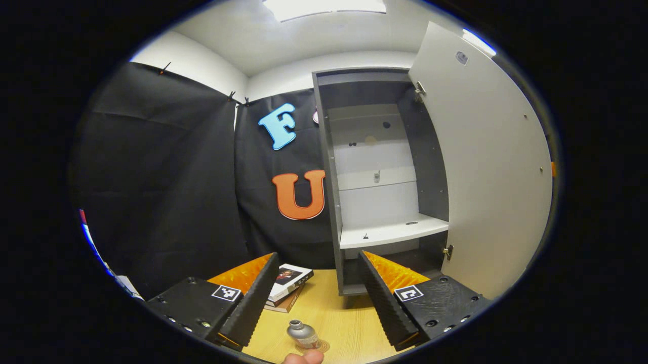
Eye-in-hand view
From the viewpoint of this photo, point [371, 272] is 10.7 centimetres away.
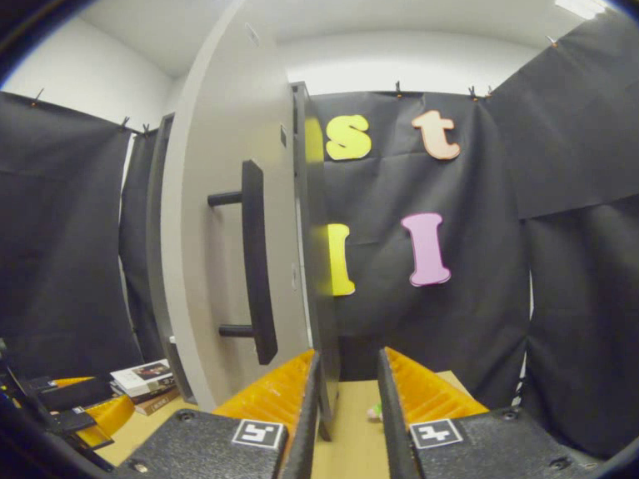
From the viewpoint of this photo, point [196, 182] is 14.6 centimetres away.
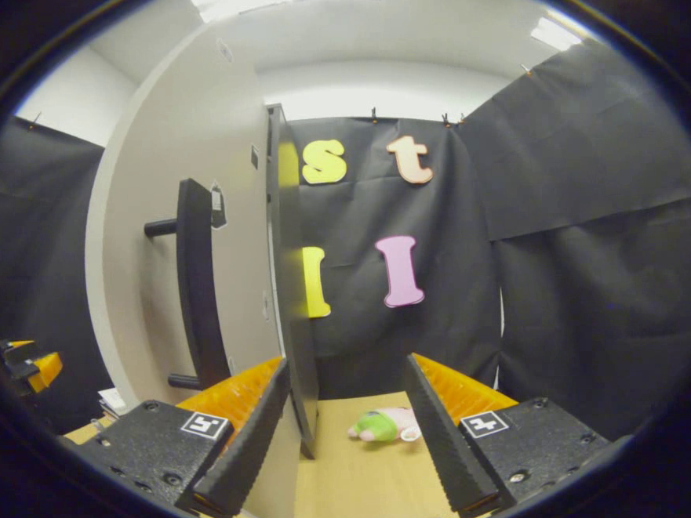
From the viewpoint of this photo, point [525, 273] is 78.5 centimetres away.
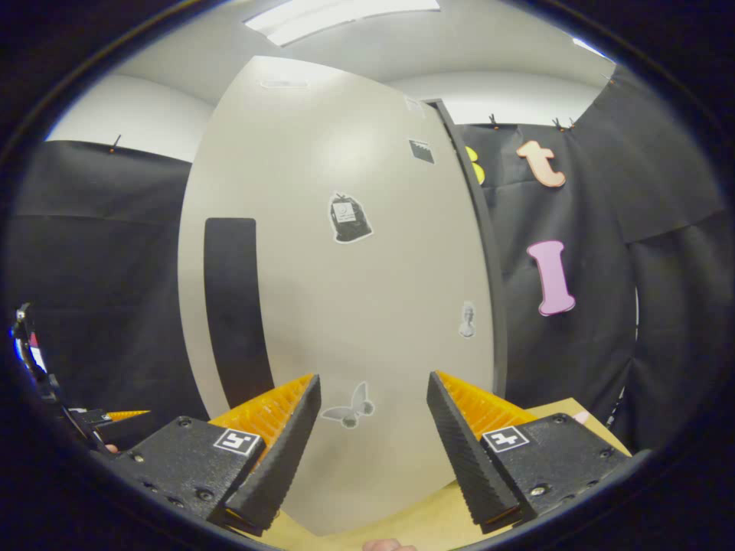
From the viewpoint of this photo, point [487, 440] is 6.1 centimetres away.
